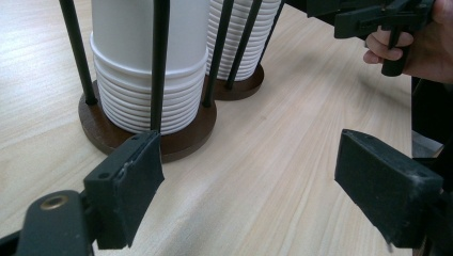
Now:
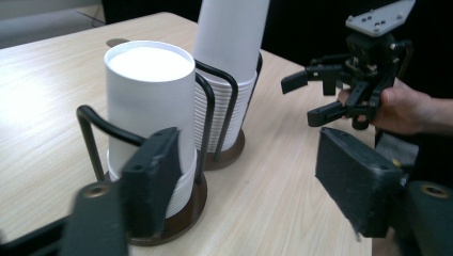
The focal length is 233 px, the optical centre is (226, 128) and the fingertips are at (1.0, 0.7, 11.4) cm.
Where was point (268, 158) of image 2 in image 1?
[290, 98]
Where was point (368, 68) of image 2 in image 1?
out of view
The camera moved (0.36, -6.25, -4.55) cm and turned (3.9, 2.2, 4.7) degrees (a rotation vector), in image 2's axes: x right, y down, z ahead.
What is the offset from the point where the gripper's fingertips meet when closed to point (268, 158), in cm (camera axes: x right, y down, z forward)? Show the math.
In image 1: (290, 98)
Lens distortion: small
Without the rotation = (290, 98) rotated by (-3.9, -2.2, -4.7) degrees = (278, 110)
Parallax in y = 110 − 158 = -48 px
Pixels from centre = 110 − 128 = -18 px
Depth = (focal length × move down − pixels from centre × move ahead) / parallax = (233 × (-6.25) − (-18) × (-4.55)) / (-48) = (-1456.25 − 81.9) / (-48) = -1538.15 / (-48) = 32.0 cm
Right of the camera = (x − centre x) × depth / focal length = (268 − 226) × 32.0 / 233 = 5.8 cm
Down from the camera = (y − centre y) × depth / focal length = (158 − 128) × 32.0 / 233 = 4.1 cm
Offset = (right, down, depth) − fingertips = (5.8, 4.1, 32.0) − (1.0, 0.7, 11.4) = (4.8, 3.4, 20.6) cm
Would closing now pinch that exact spot? no
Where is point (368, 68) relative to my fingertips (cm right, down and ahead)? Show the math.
In image 1: out of view, so can't triangulate
Estimated depth ≈ 28.4 cm
Right of the camera = (x − centre x) × depth / focal length = (368 − 226) × 28.4 / 233 = 17.3 cm
Down from the camera = (y − centre y) × depth / focal length = (68 − 128) × 28.4 / 233 = -7.3 cm
Offset = (right, down, depth) − fingertips = (17.3, -7.3, 28.4) − (1.0, 0.7, 11.4) = (16.3, -8.0, 17.0) cm
Would closing now pinch that exact spot? no
